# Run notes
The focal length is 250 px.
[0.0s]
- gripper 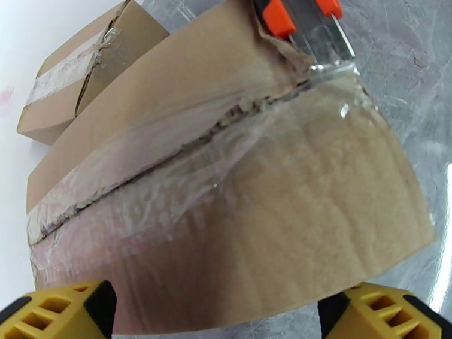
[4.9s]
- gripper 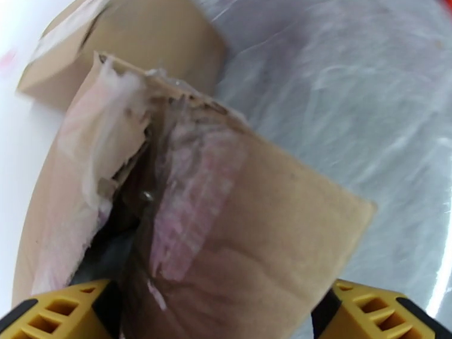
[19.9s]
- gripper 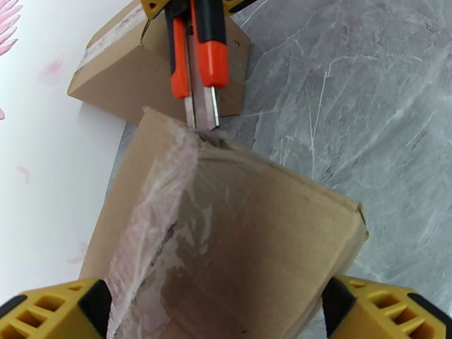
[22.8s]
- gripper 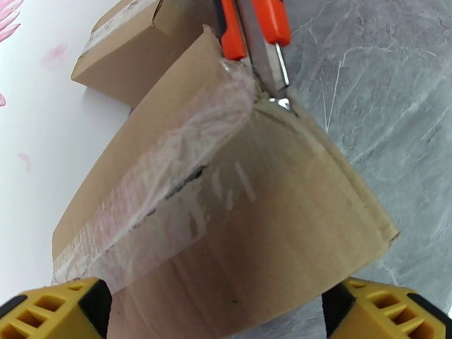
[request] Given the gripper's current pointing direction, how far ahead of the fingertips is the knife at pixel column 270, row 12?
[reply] About 3.9 centimetres
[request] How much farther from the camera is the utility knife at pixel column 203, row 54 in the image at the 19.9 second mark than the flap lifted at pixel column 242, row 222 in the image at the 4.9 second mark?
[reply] 3.4 centimetres
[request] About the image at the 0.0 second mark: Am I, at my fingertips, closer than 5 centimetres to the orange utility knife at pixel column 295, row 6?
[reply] Nope
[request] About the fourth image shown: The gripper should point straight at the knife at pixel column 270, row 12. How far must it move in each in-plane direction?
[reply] Right by 1.8 centimetres; up by 10.0 centimetres
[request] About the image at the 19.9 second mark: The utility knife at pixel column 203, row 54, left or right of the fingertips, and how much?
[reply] Left by 0.8 centimetres
